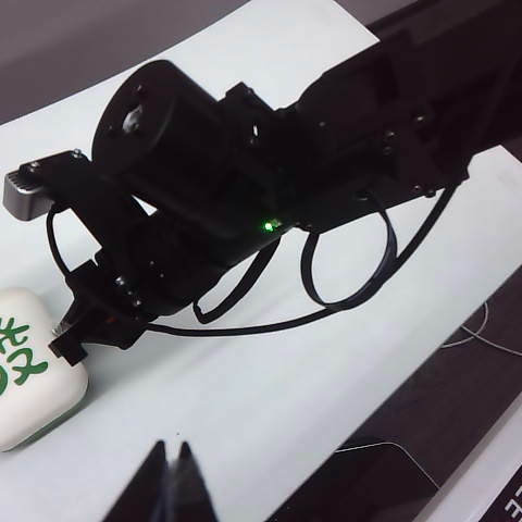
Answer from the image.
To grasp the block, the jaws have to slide left.
